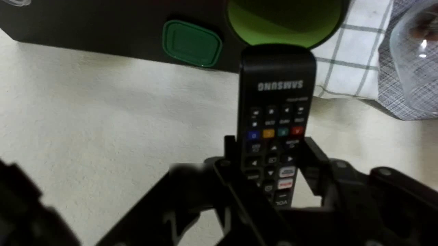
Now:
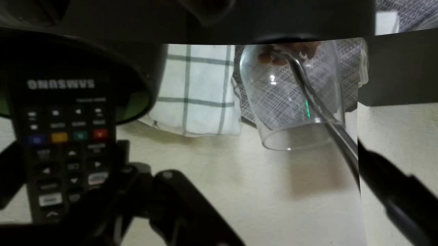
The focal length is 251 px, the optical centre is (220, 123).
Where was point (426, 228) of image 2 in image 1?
on the gripper
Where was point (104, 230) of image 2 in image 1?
on the gripper
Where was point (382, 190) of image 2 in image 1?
on the gripper
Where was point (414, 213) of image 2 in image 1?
on the gripper
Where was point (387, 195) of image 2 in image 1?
on the gripper
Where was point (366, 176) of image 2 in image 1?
on the gripper
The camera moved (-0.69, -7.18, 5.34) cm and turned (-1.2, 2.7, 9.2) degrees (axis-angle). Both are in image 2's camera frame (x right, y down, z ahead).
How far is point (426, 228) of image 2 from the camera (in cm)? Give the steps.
In image 1: it moves with the camera, so can't triangulate
Depth by eye ≈ 9.7 cm
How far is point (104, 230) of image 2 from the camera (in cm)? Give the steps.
In image 1: it moves with the camera, so can't triangulate
Depth by eye ≈ 8.0 cm
